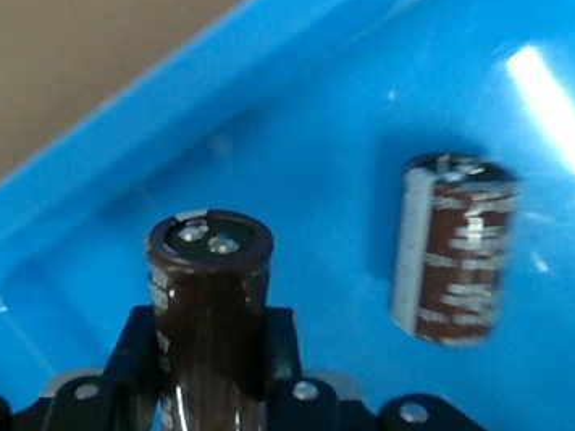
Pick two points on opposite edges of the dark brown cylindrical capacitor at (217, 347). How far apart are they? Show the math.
Actual size ≈ 2.4 cm
Edge pixels: (159, 347), (262, 347)
Apparent size = 262 − 159 = 103 px
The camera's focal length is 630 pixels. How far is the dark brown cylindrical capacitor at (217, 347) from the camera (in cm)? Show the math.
Distance = focal length × actual size ÷ apparent size = 630 × 2.4 ÷ 103 = 14.7 cm
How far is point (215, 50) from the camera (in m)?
0.15
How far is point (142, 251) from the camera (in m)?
0.21
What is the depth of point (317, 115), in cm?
18.5
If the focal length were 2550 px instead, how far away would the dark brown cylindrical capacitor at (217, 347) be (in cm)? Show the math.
Distance = focal length × actual size ÷ apparent size = 2550 × 2.4 ÷ 103 = 59.4 cm
